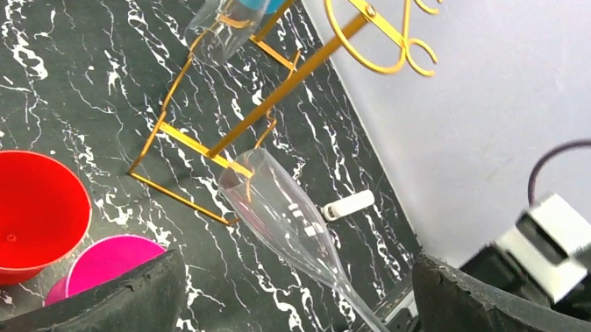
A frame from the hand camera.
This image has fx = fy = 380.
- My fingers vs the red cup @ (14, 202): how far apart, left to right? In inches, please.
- Maybe 9.2 in left.
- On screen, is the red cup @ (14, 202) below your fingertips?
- No.
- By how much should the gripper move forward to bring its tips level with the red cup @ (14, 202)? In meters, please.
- The red cup @ (14, 202) is 0.119 m ahead.
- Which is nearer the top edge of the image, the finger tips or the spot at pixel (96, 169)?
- The spot at pixel (96, 169) is nearer the top of the image than the finger tips.
